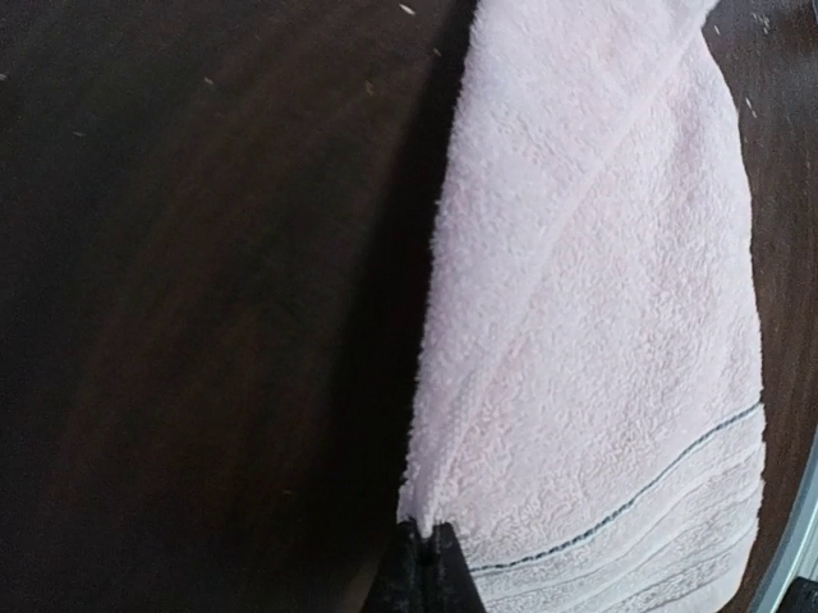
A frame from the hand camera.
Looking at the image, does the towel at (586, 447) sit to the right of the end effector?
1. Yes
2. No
1
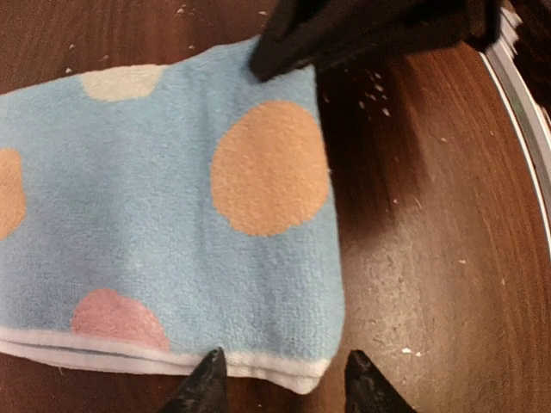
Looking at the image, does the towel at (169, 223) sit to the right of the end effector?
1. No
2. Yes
1
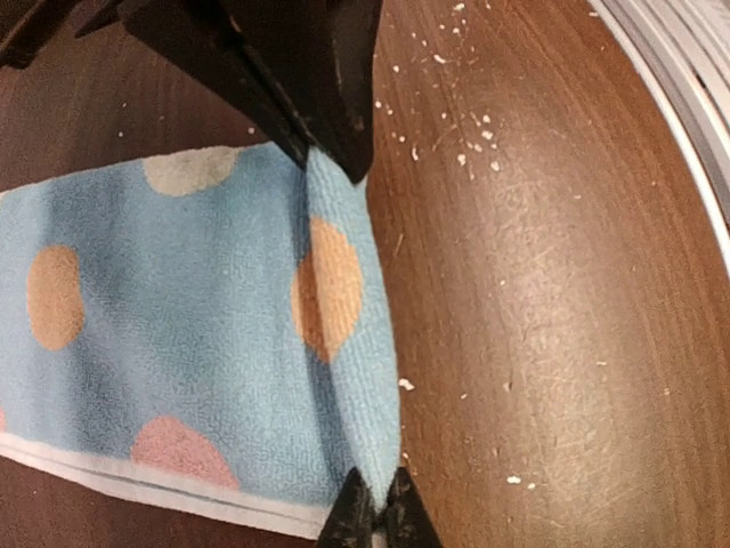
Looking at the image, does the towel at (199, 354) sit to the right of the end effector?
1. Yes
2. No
2
